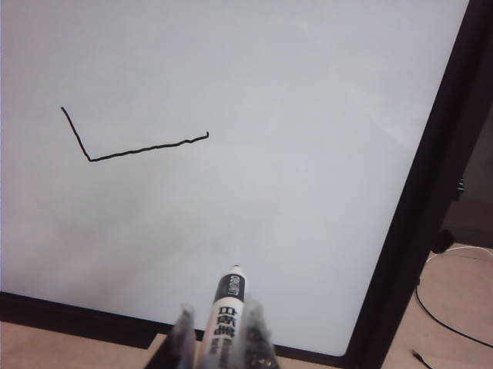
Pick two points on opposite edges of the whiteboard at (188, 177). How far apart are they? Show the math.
Real span ≈ 37.5 cm
Edges: (6, 177), (406, 177)
Span in the image = 406 - 6 = 400 px
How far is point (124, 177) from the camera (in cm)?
33.1
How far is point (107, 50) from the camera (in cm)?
28.7
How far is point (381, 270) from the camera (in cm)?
33.9
